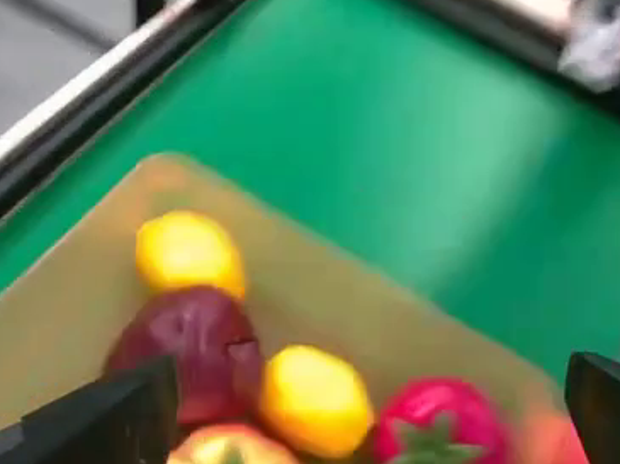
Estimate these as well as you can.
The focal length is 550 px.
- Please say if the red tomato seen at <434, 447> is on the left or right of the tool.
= right
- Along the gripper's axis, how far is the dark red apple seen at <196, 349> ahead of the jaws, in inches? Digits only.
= 5.1
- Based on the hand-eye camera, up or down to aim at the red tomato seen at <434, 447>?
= down
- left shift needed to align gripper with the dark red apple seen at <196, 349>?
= Yes.
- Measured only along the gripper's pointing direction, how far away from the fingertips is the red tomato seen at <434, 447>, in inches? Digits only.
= 4.7
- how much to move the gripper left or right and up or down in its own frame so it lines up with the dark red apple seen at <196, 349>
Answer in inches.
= 2.8 left, 2.3 down
